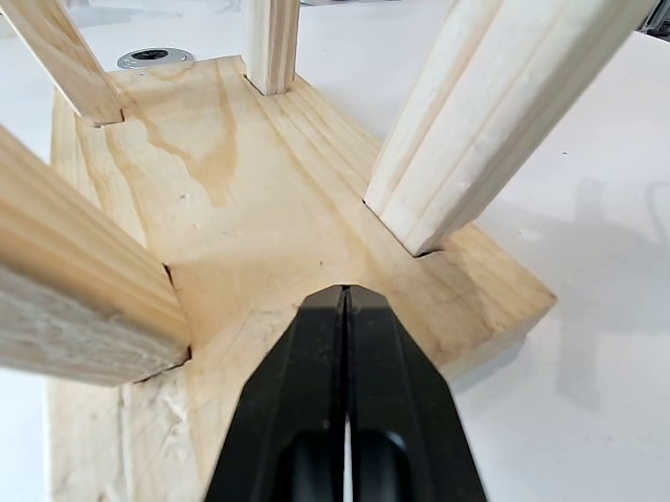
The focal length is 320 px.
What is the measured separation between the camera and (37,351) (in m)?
0.068

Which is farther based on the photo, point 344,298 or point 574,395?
point 574,395

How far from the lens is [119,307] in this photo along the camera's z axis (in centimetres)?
7.3

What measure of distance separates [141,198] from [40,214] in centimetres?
8.6

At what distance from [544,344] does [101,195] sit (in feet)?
0.685

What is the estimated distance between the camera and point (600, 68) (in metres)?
0.083

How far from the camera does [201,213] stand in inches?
5.26

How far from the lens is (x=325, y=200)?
145 millimetres

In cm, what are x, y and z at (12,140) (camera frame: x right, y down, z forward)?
(-6.6, -2.7, 6.2)

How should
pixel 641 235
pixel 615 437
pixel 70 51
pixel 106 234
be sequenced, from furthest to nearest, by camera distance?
pixel 641 235, pixel 70 51, pixel 615 437, pixel 106 234

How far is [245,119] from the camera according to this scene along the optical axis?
191mm

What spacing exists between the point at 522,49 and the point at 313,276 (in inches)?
3.49

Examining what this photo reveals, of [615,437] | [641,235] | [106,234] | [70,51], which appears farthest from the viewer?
[641,235]

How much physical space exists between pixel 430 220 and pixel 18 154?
10.9 centimetres

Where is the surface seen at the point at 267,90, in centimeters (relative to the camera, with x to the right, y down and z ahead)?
(-5.1, -12.5, 21.6)

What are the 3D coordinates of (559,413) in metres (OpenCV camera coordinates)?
(0.087, 0.056, 0.127)

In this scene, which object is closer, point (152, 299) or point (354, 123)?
point (152, 299)

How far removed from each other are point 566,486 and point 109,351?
0.150m

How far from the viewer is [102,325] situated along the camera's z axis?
0.229ft

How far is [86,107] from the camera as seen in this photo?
6.46 inches

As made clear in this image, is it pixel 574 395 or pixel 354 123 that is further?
pixel 354 123

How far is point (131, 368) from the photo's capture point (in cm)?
8.4
